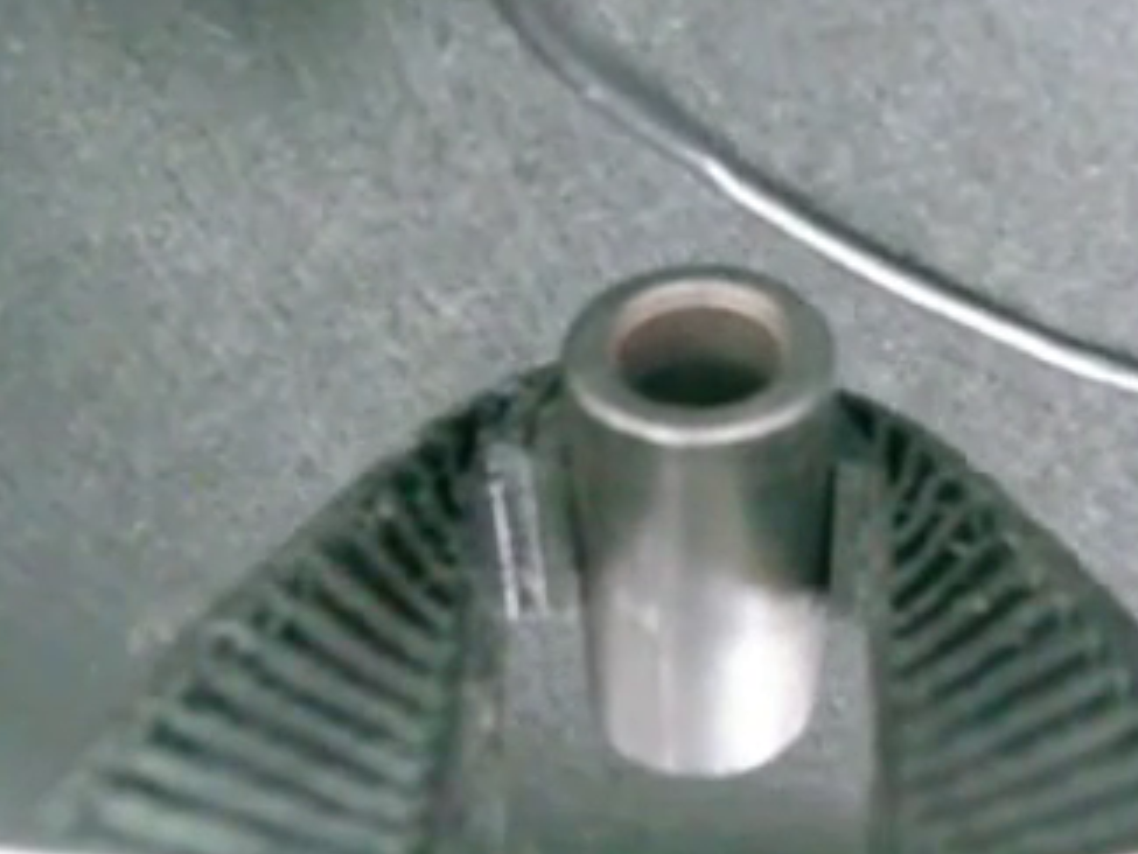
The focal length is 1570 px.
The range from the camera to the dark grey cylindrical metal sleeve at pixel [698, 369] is 12.6 cm.
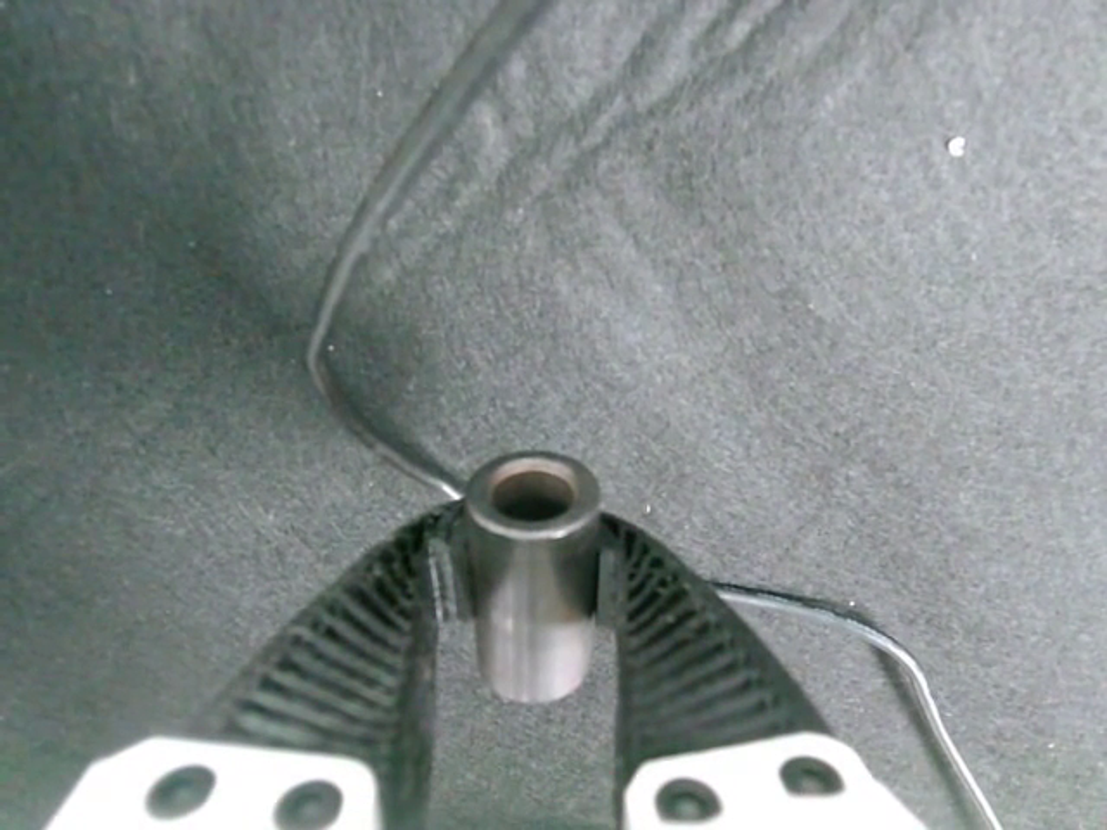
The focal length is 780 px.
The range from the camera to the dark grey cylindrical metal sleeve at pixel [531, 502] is 12.6 cm.
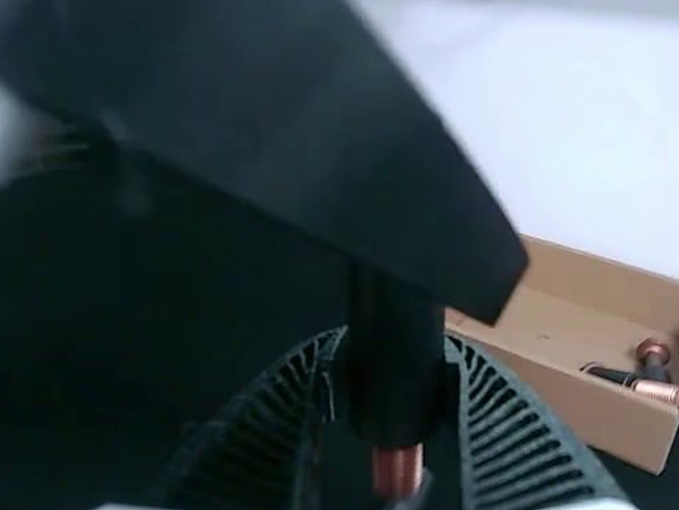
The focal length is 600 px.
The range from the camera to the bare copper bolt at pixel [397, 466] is 12.4 cm.
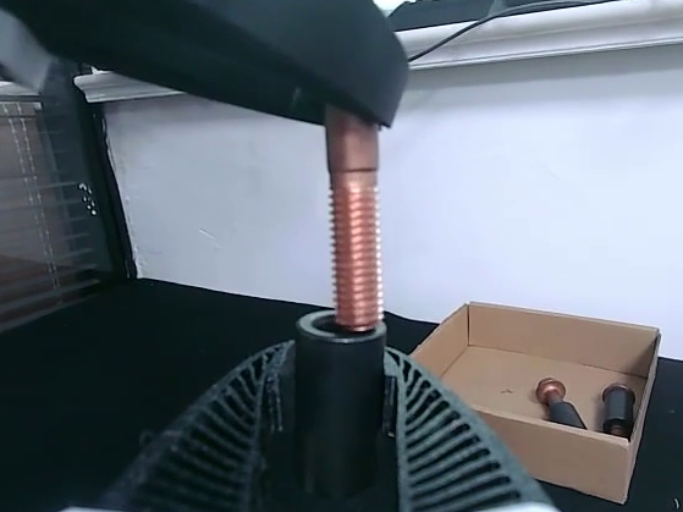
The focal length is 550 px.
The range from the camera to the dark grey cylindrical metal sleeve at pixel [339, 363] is 11.1 cm.
